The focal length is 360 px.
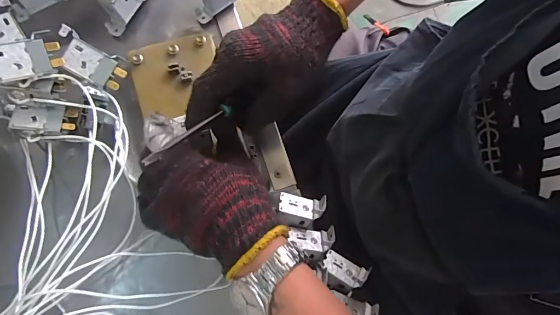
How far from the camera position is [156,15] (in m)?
0.43

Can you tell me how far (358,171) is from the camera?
0.40 metres

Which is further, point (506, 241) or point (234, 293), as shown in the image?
point (234, 293)

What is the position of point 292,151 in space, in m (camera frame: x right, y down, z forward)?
(0.020, -0.010, 0.601)

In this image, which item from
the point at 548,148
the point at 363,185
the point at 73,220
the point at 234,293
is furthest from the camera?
the point at 363,185

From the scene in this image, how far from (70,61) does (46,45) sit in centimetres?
2.2

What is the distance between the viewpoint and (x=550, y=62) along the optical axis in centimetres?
21.4

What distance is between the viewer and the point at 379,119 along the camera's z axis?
1.278 ft

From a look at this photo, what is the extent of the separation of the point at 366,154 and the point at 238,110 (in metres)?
0.15

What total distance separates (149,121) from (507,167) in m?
0.28

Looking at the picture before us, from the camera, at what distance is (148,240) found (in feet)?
1.24

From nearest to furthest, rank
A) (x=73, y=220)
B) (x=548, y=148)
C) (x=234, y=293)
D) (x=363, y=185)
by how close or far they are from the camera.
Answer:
(x=548, y=148)
(x=234, y=293)
(x=73, y=220)
(x=363, y=185)

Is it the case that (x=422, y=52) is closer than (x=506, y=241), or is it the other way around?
(x=506, y=241)

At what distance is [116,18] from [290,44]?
0.23 metres

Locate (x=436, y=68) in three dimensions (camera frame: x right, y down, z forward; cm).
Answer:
(12.5, -7.1, 29.1)

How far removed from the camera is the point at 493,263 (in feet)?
0.80

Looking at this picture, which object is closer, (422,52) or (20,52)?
(20,52)

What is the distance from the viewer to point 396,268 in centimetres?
38.3

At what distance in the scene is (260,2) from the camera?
126.8 centimetres

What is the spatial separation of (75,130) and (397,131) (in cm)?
32.0

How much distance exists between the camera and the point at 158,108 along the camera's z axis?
386mm

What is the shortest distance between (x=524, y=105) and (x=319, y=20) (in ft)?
0.52

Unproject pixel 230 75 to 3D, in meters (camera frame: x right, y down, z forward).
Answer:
(-0.040, -0.066, 0.288)
